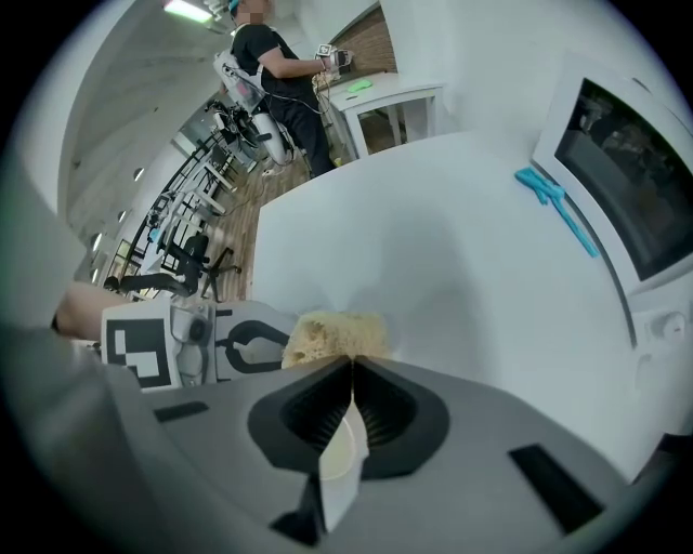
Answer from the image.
Question: Depth reading at the sponge? Round it. Don't use digits.
Answer: Twelve centimetres.

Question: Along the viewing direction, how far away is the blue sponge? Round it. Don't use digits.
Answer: Not found.

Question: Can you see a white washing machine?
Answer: No.

